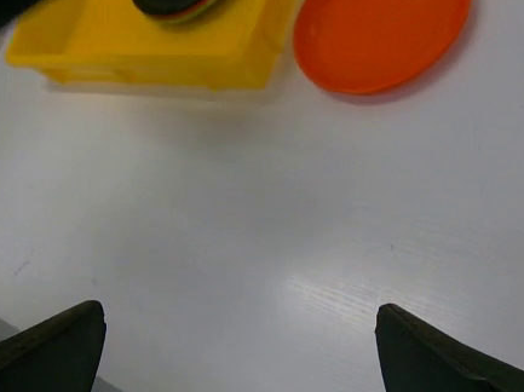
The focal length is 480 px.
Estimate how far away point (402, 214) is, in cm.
35.9
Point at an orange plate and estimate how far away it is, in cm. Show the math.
Pixel: (375, 26)
Endpoints: (295, 30), (460, 30)
Span in the image = 460 − 295 = 165 px
Real span ≈ 14.5 cm
Distance from the camera = focal length × real span / span in the image = 480 × 14.5 / 165 = 42.2 cm
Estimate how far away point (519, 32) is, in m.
0.355
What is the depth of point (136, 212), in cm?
49.1
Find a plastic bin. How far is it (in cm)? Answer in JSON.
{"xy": [88, 35], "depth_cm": 61.6}
